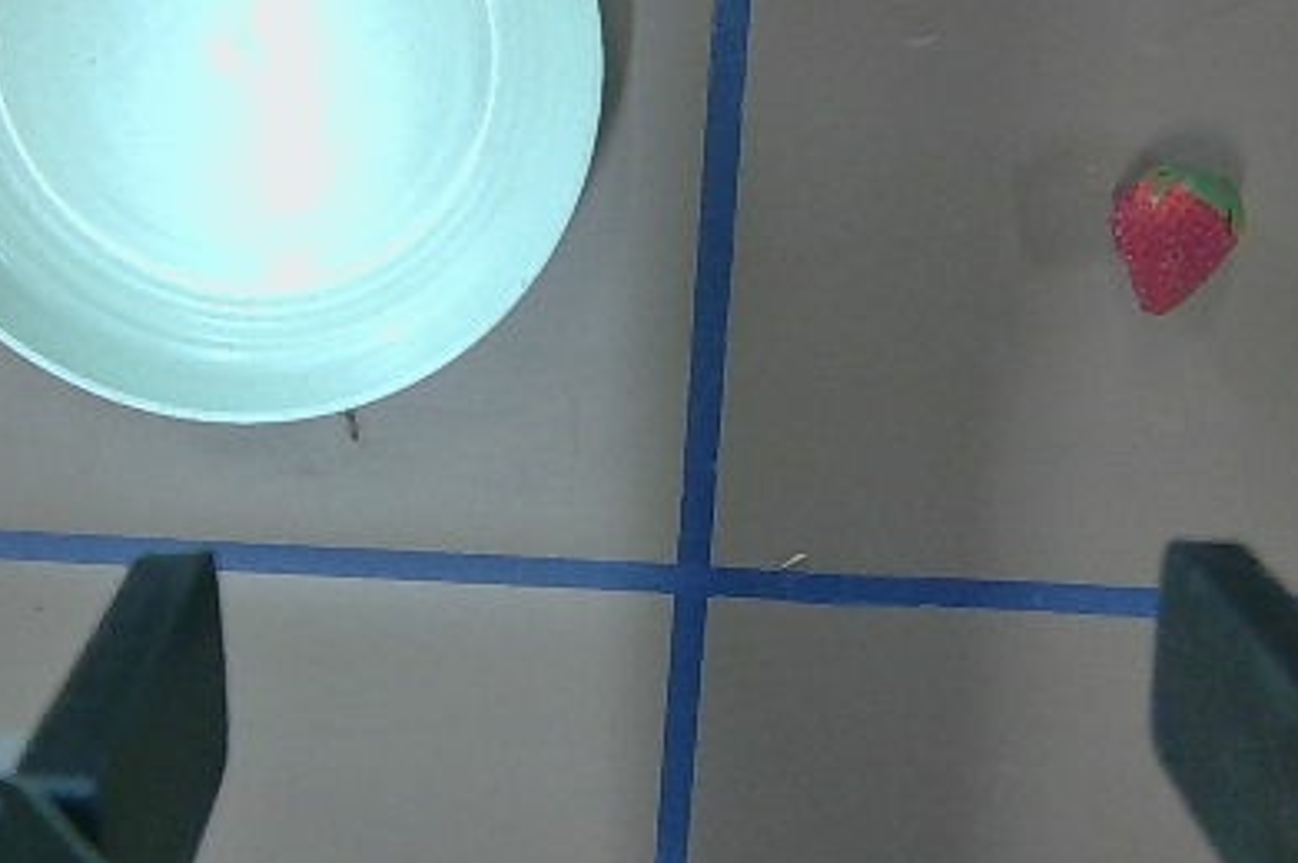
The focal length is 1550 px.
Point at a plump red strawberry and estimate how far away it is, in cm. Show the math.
Position in the image: (1180, 217)
Endpoints: (1128, 272), (1222, 178)
Span in pixels = √((1222 - 1128)² + (272 - 178)²) = 133 px
Real span ≈ 3.5 cm
Distance = focal length · real span / span in pixels = 1550 · 3.5 / 133 = 40.8 cm
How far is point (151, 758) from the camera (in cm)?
12.0
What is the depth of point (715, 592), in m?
0.463
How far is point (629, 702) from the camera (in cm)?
47.4
